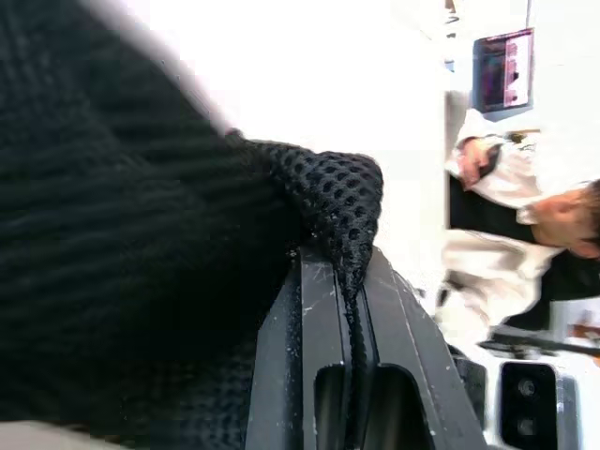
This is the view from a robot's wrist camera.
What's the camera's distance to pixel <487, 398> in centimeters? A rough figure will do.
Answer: 17 centimeters
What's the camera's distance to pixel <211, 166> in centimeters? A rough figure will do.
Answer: 8 centimeters
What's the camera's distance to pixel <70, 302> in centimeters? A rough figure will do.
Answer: 6 centimeters
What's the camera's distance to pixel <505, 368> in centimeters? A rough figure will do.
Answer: 17 centimeters
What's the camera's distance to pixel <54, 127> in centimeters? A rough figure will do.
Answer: 6 centimeters
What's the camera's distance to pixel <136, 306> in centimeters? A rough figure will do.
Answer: 7 centimeters
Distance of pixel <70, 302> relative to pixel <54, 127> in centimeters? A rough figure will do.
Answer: 3 centimeters
